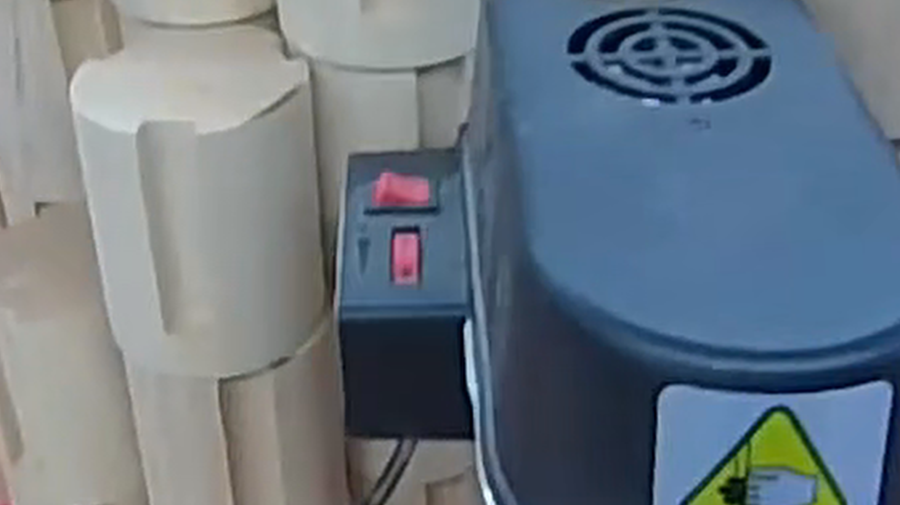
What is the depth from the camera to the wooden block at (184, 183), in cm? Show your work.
Opposite edges: (200, 29), (200, 377)
Real size across the view: about 12.3 cm
Size in pixels = 377 - 29 = 348 px
Focal length: about 1270 px
Depth = focal length * real size / size in pixels = 1270 * 12.3 / 348 = 44.9 cm
